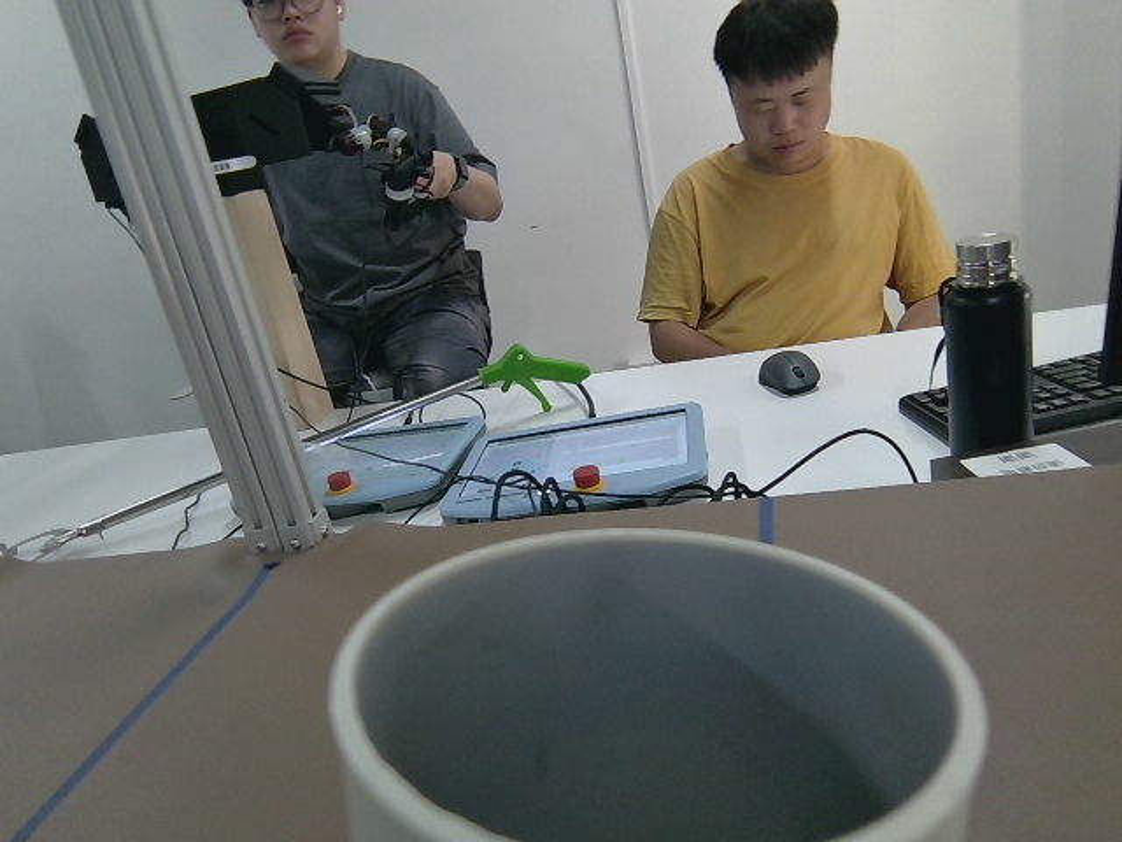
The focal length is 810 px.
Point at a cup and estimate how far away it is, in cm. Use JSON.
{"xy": [621, 685], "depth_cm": 15.6}
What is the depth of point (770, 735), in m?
0.15
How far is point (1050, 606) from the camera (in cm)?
43.7
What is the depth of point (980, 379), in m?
0.73
